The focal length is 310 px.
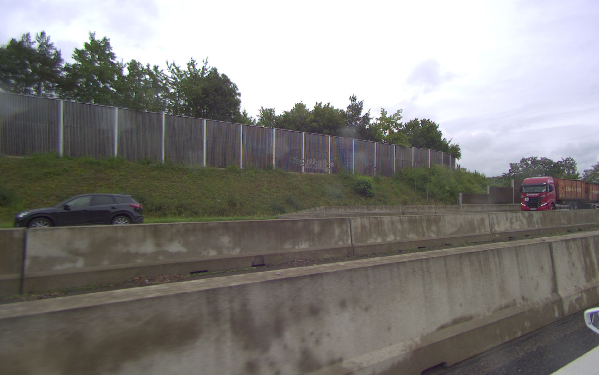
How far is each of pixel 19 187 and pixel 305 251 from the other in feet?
81.1

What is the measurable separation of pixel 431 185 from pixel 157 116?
34.5m

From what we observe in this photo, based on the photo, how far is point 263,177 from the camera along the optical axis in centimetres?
3303

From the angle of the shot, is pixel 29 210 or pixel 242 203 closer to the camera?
pixel 29 210

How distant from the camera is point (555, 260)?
12.9 feet

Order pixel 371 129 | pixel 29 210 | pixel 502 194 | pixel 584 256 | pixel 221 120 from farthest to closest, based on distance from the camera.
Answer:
pixel 371 129 → pixel 502 194 → pixel 221 120 → pixel 29 210 → pixel 584 256

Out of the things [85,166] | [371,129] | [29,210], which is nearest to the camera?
[29,210]

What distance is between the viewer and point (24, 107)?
25.1m

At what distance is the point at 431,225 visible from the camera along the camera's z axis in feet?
29.6

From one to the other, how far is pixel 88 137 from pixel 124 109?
3.94 metres

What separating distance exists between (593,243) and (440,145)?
53.3 metres

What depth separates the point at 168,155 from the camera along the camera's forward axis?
100 feet

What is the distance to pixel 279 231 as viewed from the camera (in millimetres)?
6496

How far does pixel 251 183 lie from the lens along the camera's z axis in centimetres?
3117

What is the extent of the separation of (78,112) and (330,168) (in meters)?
27.3

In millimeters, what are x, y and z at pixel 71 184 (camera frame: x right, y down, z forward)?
(-17348, -352, 23135)

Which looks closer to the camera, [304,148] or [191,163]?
[191,163]

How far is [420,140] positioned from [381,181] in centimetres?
1553

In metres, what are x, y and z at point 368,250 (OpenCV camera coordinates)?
(1.65, 1.44, 7.57)

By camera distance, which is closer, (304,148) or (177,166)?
(177,166)

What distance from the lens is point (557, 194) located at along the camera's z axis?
1361 inches

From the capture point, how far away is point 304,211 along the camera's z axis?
24906 mm

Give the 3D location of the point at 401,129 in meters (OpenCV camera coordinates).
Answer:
(18.08, -10.52, 55.78)
